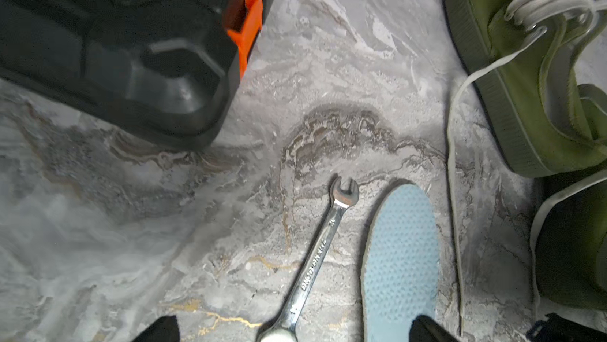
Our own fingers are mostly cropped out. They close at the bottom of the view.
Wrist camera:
1. Robot, is the steel wrench near column 314, row 266 under 240 mm from your finger tips? (yes/no)
yes
